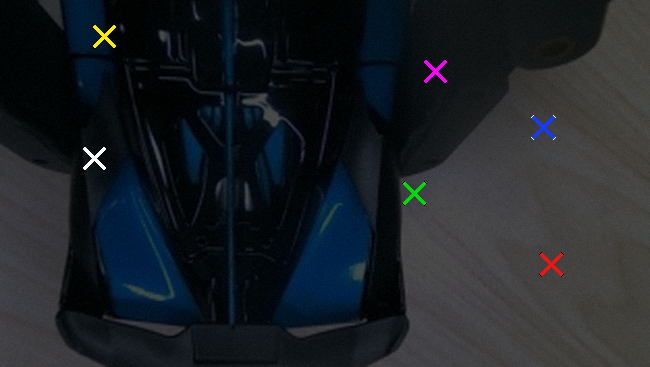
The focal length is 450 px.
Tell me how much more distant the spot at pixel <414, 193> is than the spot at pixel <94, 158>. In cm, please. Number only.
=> 5.4
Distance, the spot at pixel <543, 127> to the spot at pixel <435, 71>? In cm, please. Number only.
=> 6.6
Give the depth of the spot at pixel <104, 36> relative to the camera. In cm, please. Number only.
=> 7.1
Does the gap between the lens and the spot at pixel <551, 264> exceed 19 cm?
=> Nope.
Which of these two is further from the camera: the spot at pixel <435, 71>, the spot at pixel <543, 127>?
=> spot at pixel <543, 127>
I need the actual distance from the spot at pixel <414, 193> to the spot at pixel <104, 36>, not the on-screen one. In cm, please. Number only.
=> 8.8
